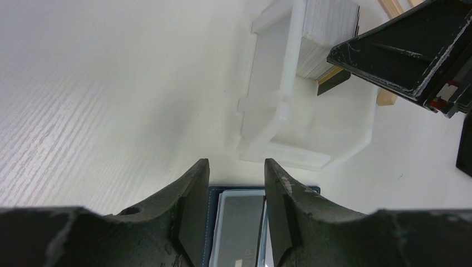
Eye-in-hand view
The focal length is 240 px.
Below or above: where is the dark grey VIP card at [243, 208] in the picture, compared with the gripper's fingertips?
Below.
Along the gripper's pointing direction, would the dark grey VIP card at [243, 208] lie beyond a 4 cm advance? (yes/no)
No.
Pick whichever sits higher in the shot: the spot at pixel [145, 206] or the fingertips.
The fingertips.
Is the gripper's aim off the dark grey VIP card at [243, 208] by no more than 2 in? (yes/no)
No.
